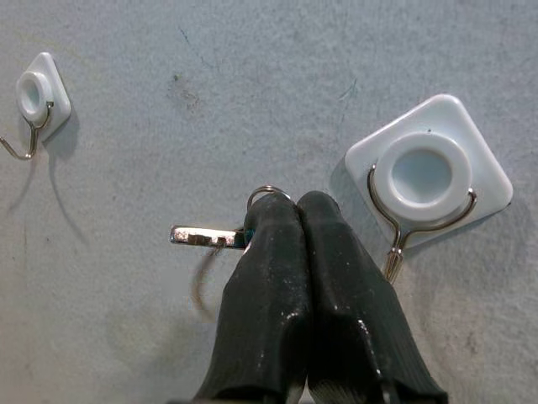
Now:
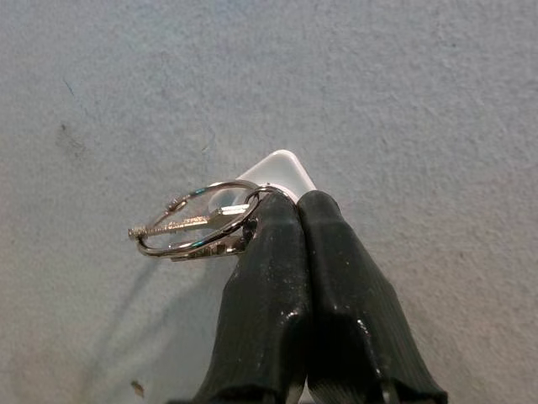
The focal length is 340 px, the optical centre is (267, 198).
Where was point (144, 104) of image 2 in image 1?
[271, 49]
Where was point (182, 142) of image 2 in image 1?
[315, 89]
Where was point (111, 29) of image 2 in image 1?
out of view
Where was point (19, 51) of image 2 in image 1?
[132, 0]
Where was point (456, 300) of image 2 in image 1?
out of view
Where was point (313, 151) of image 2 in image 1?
[484, 95]
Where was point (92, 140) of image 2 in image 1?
[207, 91]
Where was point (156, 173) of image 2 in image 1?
[281, 124]
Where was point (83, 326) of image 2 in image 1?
[186, 284]
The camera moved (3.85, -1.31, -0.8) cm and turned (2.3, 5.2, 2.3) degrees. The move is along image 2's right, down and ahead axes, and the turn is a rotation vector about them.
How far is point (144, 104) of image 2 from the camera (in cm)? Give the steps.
Same point in image 1: (271, 49)
Lens distortion: small
Corrected for the turn = (271, 49) rotated by (-2.3, -5.2, -2.3) degrees = (235, 65)
Disparity in x = 235 - 144 = 91 px
Pixels from centre = 235 - 267 = -32 px
Depth = (focal length · move right - pixels from centre · move ahead) / disparity = (340 · 3.85 - (-32) · (-0.8)) / 91 = (1309 - 25.6) / 91 = 1283.4 / 91 = 14.1 cm
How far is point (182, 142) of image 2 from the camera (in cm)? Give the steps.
Same point in image 1: (315, 89)
Lens distortion: small
Corrected for the turn = (315, 89) rotated by (-2.3, -5.2, -2.3) degrees = (279, 103)
Disparity in x = 279 - 182 = 97 px
Pixels from centre = 279 - 267 = 12 px
Depth = (focal length · move right - pixels from centre · move ahead) / disparity = (340 · 3.85 - 12 · (-0.8)) / 97 = (1309 - (-9.6)) / 97 = 1318.6 / 97 = 13.6 cm
